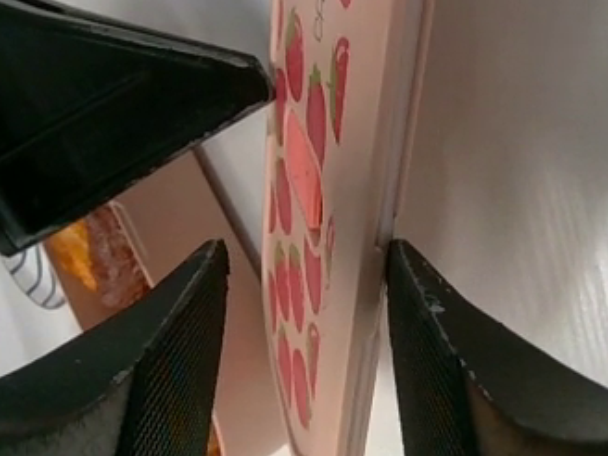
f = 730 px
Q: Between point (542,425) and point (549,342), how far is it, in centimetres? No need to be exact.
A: 12 cm.
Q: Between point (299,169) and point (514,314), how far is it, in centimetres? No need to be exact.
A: 7 cm.
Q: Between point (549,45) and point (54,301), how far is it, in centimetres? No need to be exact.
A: 38 cm.
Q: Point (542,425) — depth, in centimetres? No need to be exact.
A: 6 cm.
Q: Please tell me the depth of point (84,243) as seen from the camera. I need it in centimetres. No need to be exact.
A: 30 cm.
